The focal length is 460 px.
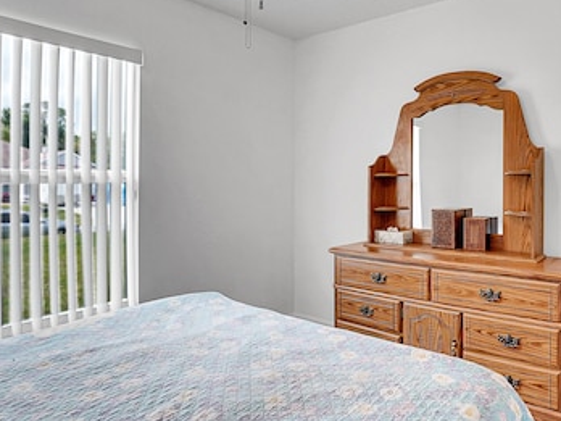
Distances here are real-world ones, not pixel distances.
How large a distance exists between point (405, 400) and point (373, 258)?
1.67m

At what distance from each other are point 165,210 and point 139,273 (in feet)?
1.36

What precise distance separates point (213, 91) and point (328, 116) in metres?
0.91

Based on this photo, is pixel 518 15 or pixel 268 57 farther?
pixel 268 57

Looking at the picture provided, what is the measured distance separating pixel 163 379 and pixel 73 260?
1.65 meters

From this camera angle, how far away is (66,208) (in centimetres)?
283

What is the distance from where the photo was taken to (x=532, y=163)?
2.45m

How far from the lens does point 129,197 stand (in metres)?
3.09

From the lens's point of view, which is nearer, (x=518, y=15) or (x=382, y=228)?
(x=518, y=15)

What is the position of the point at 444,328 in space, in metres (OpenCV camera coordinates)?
(0.91, 0.65, 2.48)

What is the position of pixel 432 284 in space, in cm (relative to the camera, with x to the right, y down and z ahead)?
(86, 42, 253)

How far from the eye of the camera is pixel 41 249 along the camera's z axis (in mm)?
2762

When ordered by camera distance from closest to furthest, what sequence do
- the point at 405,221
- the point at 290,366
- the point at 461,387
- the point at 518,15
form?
the point at 461,387, the point at 290,366, the point at 518,15, the point at 405,221

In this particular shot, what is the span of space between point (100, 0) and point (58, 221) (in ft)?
4.18

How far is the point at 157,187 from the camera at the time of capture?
318 cm

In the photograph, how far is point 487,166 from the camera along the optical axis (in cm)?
272

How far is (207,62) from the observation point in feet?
11.0

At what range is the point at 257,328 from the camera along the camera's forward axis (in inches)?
72.1

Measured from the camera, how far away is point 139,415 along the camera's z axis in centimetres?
125

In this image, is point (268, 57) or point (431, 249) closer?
point (431, 249)

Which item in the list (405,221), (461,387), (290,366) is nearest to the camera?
(461,387)

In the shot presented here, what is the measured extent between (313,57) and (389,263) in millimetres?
1963

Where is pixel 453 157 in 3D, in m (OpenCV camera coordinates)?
(1.15, -0.35, 2.89)
